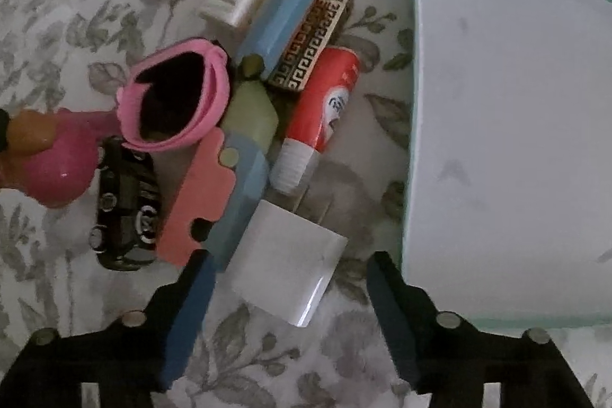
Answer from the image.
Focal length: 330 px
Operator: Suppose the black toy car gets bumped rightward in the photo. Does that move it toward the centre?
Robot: yes
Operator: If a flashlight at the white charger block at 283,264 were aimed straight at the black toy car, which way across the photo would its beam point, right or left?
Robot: left
